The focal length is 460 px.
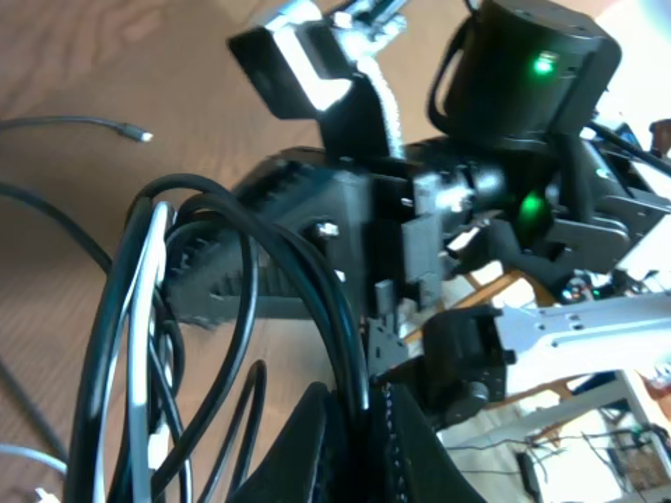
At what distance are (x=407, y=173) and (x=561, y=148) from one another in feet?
0.33

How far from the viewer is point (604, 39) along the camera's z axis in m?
0.19

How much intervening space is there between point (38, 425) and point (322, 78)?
26.1cm

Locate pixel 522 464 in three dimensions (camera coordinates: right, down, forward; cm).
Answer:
(82.2, 93.8, 193.5)

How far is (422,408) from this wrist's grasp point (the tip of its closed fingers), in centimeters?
32.8

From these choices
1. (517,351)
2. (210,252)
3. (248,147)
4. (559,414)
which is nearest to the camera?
(210,252)

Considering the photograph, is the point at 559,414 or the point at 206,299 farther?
the point at 559,414

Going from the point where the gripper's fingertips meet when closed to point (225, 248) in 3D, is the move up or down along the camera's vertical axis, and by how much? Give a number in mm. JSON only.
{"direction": "up", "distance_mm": 35}

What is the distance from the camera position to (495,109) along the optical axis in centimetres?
20.5

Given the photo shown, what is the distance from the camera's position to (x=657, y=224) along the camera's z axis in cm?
24.2

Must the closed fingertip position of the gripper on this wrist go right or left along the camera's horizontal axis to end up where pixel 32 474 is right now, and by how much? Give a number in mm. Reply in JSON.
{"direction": "left", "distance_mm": 174}

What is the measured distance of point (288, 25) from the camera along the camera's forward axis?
0.17 meters

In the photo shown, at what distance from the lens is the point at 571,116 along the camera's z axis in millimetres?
212

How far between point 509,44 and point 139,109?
1.387 ft

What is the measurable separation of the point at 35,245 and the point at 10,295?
45 mm

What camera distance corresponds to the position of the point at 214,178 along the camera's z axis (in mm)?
523

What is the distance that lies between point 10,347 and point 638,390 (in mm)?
1475

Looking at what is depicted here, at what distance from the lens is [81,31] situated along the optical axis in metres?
0.50

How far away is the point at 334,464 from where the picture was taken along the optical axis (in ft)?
0.26

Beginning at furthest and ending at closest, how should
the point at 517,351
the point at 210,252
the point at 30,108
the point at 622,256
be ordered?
the point at 30,108
the point at 517,351
the point at 622,256
the point at 210,252

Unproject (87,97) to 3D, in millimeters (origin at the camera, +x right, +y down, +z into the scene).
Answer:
(-241, -150, 454)

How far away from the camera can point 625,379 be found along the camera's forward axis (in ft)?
4.26

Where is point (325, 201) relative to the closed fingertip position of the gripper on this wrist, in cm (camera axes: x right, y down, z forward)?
(-0.9, -5.3, 7.9)

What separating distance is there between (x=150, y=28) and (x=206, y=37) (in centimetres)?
11.0

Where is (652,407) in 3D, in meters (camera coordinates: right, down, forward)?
(0.893, 0.440, 1.214)

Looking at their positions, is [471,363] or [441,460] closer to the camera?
[441,460]

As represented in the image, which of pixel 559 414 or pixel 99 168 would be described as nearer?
pixel 99 168
